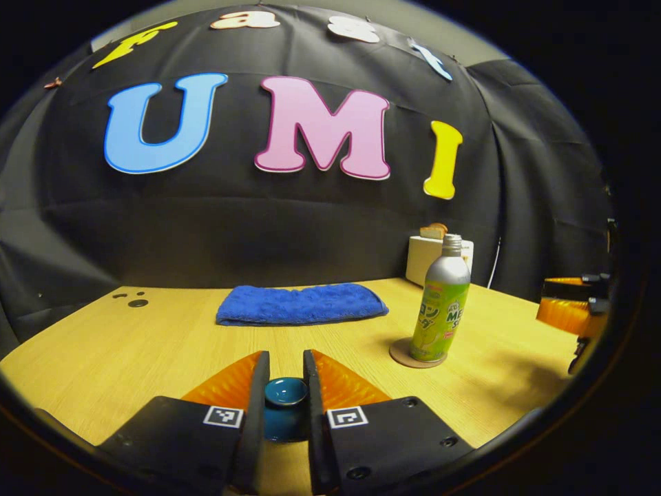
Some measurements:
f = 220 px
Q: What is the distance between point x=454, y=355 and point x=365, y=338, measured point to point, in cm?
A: 17.2
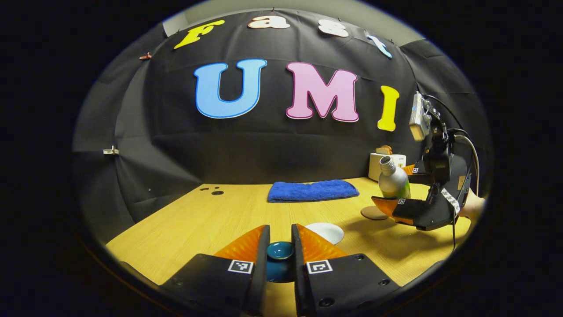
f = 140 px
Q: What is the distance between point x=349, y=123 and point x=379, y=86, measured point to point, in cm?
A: 40.2
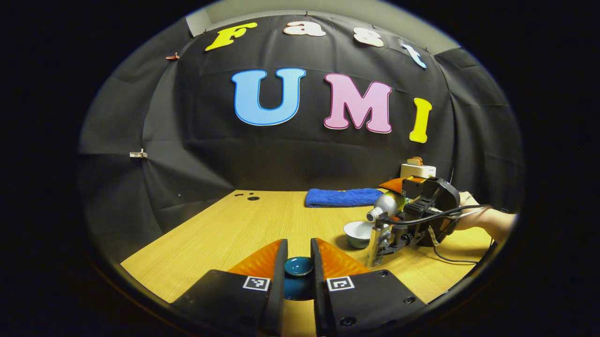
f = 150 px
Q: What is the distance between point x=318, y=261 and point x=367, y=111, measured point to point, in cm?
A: 73.3
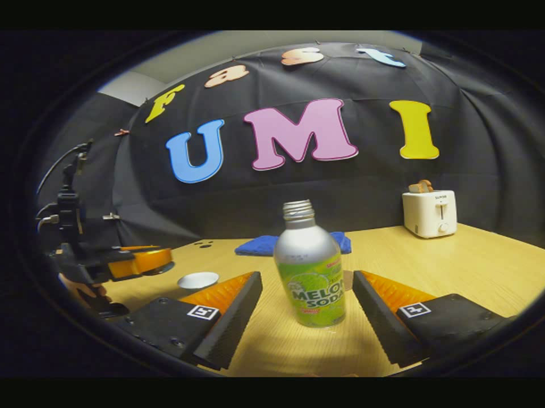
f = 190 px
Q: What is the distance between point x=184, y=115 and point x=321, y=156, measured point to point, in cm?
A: 70.9
